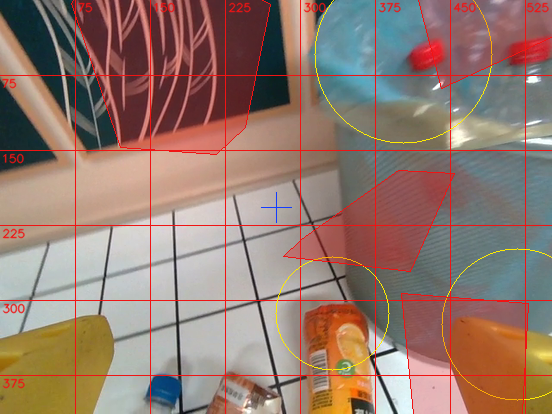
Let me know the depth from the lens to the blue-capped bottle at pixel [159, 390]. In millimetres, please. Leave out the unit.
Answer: 317
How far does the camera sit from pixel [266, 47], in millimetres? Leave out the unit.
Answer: 452
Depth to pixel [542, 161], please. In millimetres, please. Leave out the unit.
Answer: 134
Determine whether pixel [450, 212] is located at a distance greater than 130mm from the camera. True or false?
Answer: True
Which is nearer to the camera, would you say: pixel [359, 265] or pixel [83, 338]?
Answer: pixel [83, 338]
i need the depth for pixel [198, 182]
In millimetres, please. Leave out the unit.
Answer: 573
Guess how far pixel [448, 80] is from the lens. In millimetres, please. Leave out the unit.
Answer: 329
